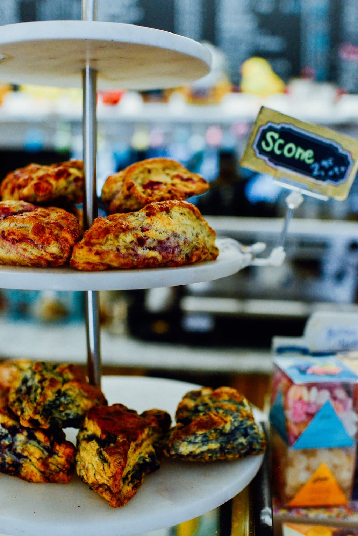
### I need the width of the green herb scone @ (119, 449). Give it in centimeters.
7.5

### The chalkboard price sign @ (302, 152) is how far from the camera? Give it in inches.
25.5

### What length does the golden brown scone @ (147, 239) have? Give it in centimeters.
10.6

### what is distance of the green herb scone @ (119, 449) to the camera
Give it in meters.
0.569

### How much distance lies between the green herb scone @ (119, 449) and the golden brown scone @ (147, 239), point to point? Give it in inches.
6.4

